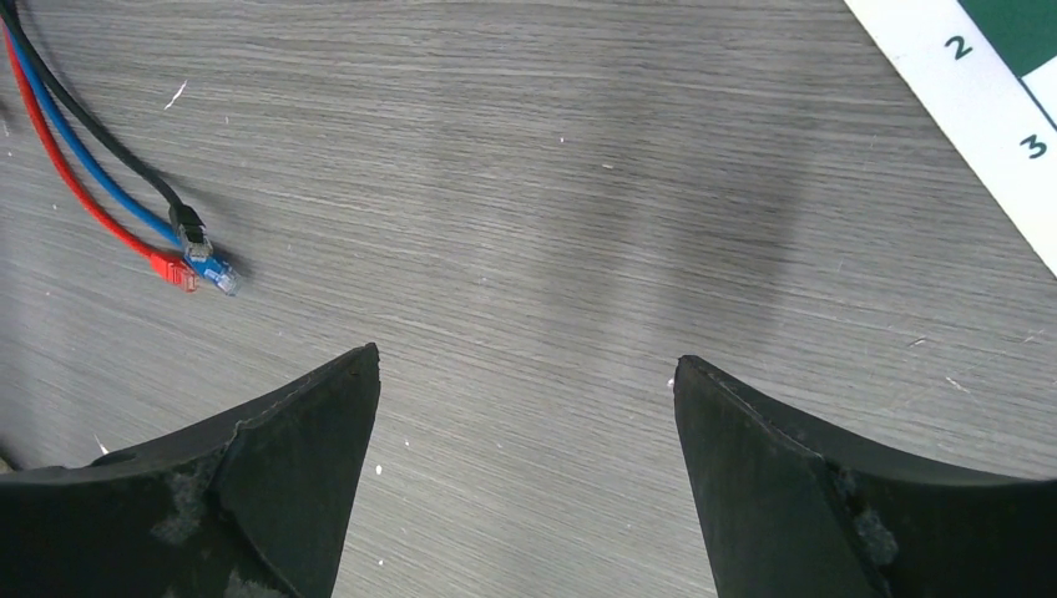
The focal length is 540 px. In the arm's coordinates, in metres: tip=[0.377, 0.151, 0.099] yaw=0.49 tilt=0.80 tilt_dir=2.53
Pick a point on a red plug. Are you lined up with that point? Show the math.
Red plug: at (173, 270)
Where the gripper would land if lowered straight down: (608, 308)
Gap right in the picture ≈ -0.263 m
Gap up in the picture ≈ 0.001 m
Picture right, in the arm's axes = (cos(yaw), sin(yaw)) = (cos(0.49), sin(0.49)) = (0.882, 0.471)
Picture up, in the arm's axes = (-sin(yaw), cos(yaw)) = (-0.471, 0.882)
Move = gap right × picture right + gap up × picture up = -0.263 × (0.882, 0.471) + 0.001 × (-0.471, 0.882) = (-0.232, -0.123) m
New position = tip + move = (0.377, 0.151) + (-0.232, -0.123) = (0.145, 0.028) m
Length of the move = √((-0.232)² + (-0.123)²) = 0.263 m
Lined up (within 0.02 m)? 0.263 ≥ 0.02, so no
